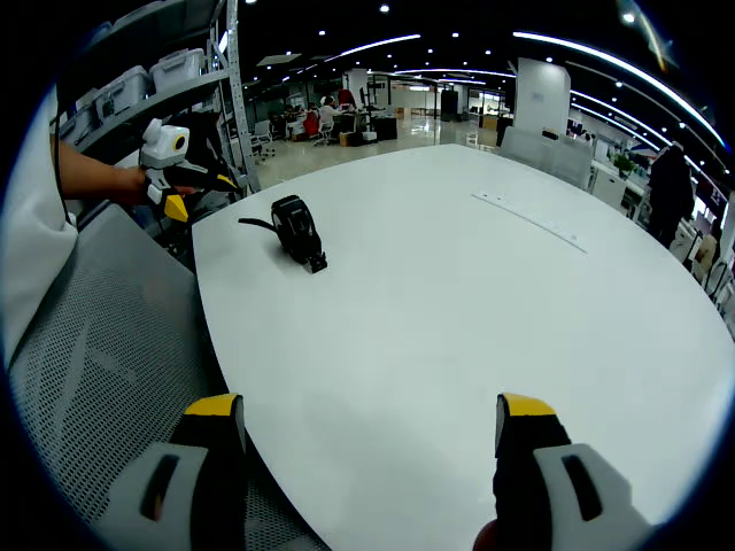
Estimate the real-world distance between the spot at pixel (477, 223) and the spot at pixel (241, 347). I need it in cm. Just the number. 42.0
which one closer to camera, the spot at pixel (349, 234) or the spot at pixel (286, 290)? spot at pixel (286, 290)
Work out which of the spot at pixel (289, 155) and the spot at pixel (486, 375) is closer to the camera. spot at pixel (486, 375)
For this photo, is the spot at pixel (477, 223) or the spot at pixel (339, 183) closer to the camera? spot at pixel (477, 223)
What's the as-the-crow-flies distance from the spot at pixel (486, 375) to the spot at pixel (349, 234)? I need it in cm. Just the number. 29.1
